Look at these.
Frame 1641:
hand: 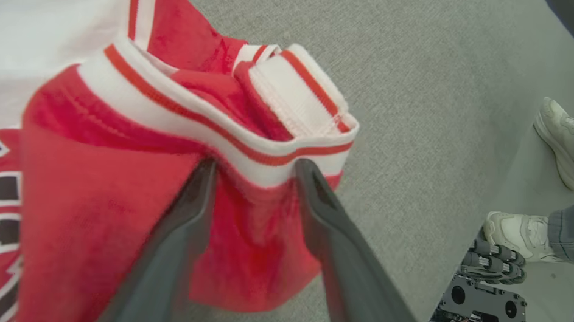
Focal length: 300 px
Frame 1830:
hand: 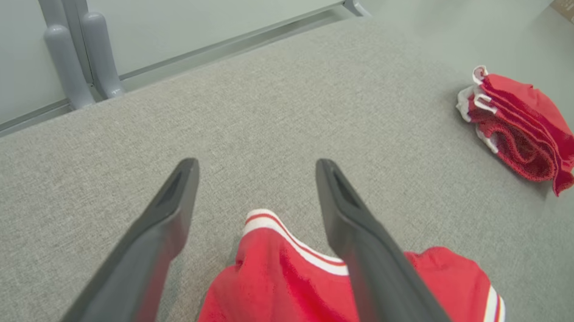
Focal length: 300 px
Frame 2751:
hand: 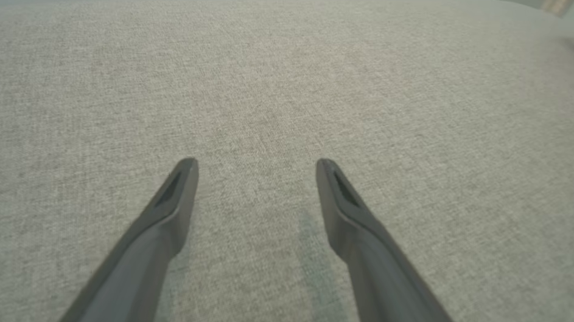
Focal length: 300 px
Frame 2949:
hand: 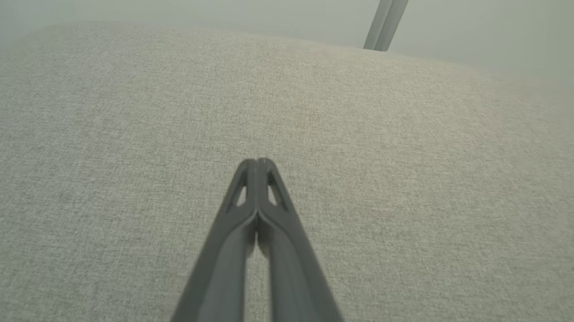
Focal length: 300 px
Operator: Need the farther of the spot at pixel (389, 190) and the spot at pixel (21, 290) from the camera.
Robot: the spot at pixel (389, 190)
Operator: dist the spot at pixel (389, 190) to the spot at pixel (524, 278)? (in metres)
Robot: ~0.085 metres
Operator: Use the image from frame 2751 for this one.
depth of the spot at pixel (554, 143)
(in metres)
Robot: ~0.187 metres
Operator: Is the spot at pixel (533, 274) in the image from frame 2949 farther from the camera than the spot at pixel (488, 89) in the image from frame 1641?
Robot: no
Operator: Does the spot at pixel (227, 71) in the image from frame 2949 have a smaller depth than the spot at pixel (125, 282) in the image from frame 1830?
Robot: no
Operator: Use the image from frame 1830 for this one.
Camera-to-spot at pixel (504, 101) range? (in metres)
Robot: ~0.348 metres
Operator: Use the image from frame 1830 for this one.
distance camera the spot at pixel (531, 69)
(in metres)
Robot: ~1.732 metres
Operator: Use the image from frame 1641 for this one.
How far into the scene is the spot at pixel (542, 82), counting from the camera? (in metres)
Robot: ~0.308 metres
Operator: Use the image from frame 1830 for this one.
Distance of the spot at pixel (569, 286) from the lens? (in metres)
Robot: ~0.304 metres
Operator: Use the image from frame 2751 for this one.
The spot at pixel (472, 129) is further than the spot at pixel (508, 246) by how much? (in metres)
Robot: ~0.047 metres
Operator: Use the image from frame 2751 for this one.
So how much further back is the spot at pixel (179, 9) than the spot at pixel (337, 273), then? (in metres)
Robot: ~0.095 metres
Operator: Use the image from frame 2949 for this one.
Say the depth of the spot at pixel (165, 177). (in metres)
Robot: ~0.180 metres
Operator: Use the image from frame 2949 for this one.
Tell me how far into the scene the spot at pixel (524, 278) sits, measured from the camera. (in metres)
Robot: ~0.182 metres
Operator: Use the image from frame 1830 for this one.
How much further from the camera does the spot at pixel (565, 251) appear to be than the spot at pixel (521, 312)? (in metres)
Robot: ~0.063 metres
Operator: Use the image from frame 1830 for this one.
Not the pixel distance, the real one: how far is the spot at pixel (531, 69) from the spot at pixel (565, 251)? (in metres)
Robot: ~1.847 metres
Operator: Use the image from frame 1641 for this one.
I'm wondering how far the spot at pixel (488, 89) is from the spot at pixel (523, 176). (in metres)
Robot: ~0.681 metres
